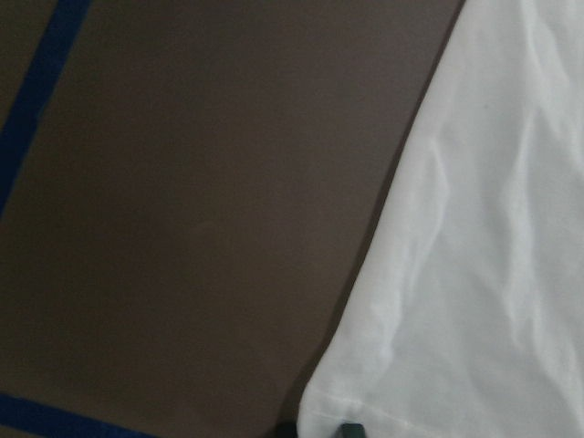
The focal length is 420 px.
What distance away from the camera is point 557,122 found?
0.174 meters

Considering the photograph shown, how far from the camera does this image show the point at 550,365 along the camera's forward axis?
0.169 m

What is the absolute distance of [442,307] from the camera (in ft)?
0.534

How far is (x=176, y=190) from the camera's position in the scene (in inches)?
5.91

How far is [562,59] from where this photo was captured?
0.577 feet

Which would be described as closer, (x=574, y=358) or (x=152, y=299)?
(x=152, y=299)

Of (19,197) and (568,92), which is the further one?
(568,92)

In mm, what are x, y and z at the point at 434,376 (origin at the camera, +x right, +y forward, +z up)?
(54, 161, -59)

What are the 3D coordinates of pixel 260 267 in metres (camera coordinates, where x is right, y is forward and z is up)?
(-0.012, 0.154, -0.017)

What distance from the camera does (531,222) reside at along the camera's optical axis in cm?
17.1

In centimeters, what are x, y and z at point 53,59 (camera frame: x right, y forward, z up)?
(-8.2, 14.6, 5.6)

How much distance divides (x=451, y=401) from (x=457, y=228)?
66 millimetres

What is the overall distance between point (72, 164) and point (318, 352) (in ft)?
0.357

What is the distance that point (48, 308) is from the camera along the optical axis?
5.59 inches

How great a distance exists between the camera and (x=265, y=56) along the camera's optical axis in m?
0.157

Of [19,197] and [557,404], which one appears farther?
[557,404]

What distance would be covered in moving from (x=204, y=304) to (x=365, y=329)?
0.059 meters

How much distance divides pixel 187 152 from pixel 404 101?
85 mm

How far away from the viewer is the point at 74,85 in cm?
14.6

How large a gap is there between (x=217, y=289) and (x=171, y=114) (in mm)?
64

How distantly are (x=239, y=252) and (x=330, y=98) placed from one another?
0.067 meters
